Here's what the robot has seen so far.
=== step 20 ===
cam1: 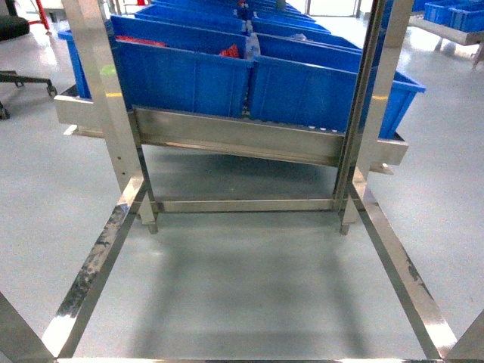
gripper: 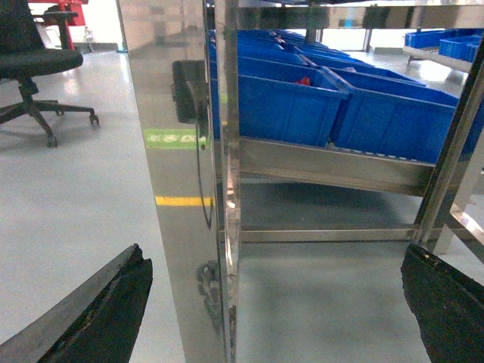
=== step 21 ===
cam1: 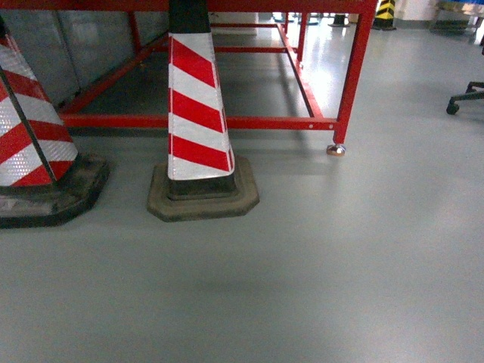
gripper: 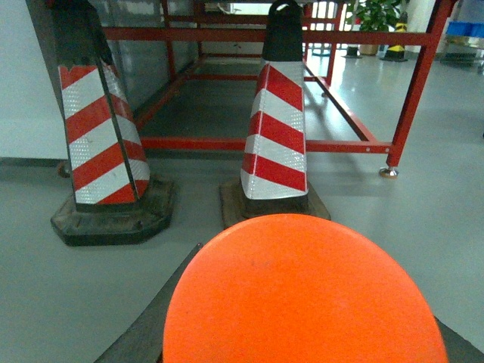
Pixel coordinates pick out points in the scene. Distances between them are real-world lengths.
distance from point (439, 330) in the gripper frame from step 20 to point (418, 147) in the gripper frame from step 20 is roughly 93 centimeters
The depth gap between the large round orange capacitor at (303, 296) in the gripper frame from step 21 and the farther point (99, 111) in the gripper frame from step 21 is 74 centimeters.
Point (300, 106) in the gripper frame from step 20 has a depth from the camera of 80 centimeters.
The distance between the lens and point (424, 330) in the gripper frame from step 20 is 9 centimeters.
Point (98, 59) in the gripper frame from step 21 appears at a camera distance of 76 centimeters.
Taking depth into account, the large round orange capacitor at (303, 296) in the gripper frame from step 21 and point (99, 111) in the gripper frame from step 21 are 88 centimeters apart.
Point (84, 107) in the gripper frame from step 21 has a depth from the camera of 80 centimeters.
